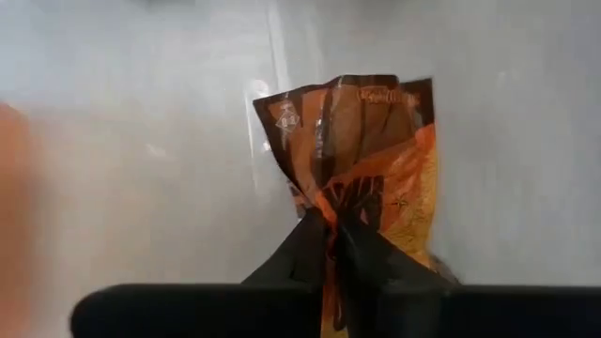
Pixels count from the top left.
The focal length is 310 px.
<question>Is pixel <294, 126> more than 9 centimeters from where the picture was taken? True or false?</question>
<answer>True.</answer>
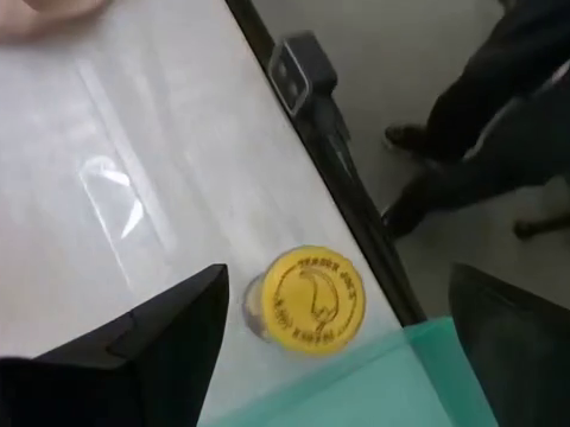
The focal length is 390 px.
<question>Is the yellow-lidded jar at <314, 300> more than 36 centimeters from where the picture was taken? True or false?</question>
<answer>False.</answer>
